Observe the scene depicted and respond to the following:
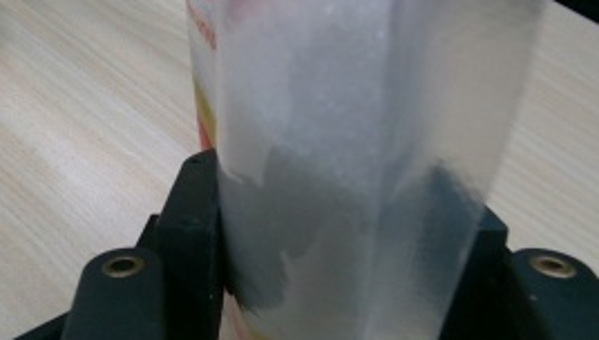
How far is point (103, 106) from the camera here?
214 millimetres

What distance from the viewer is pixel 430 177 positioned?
64 mm

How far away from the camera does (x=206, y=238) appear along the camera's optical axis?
7.5cm

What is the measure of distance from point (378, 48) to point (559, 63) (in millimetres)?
373

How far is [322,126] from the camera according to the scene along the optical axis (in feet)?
0.20

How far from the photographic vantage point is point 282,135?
0.214 feet

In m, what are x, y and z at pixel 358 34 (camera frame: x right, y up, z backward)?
(0.007, 0.015, -0.055)

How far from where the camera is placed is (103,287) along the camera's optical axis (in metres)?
0.07

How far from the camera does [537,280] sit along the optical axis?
0.07m

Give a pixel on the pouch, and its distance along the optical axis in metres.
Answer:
[354,90], 0.058 metres

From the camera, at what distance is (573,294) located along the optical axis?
68 mm

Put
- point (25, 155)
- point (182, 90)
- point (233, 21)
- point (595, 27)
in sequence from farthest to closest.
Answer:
point (595, 27) > point (182, 90) > point (25, 155) > point (233, 21)

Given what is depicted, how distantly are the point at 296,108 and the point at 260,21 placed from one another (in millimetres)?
12

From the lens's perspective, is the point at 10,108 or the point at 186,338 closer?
the point at 186,338

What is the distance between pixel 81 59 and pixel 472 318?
213 millimetres

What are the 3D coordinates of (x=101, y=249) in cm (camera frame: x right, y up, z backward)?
(-7.2, -2.9, -17.1)

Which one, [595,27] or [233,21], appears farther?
[595,27]

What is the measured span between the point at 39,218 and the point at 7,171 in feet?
0.08
